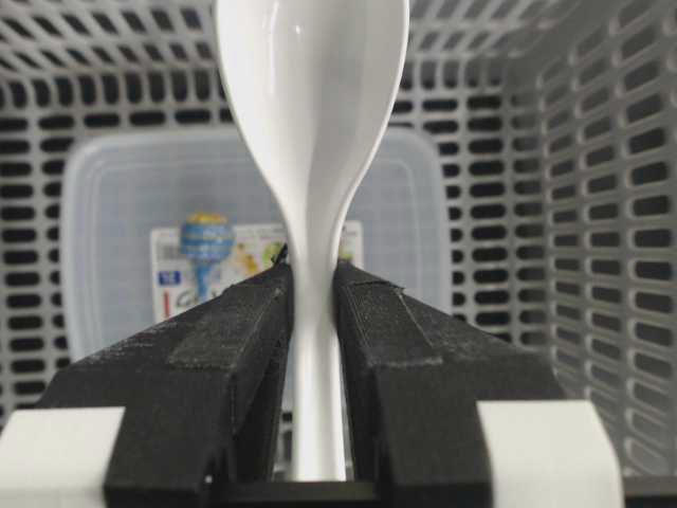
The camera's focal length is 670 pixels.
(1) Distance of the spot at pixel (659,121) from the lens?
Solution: The camera sees the spot at pixel (659,121) at a depth of 31 cm.
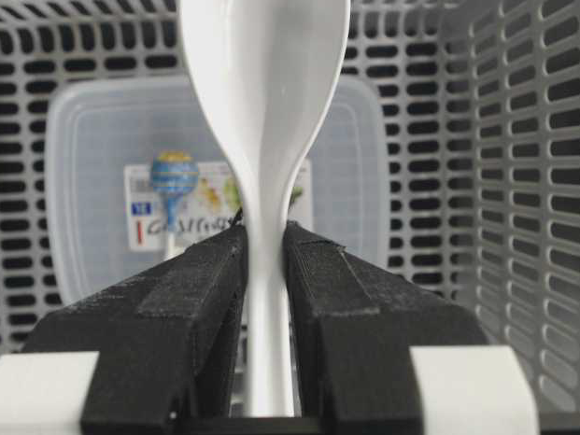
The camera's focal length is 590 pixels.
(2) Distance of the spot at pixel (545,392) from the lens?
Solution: The camera sees the spot at pixel (545,392) at a depth of 36 cm.
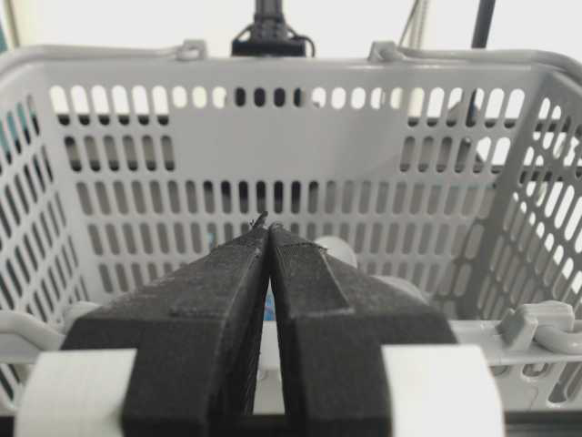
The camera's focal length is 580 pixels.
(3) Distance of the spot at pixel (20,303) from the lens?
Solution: The camera sees the spot at pixel (20,303) at a depth of 41 cm.
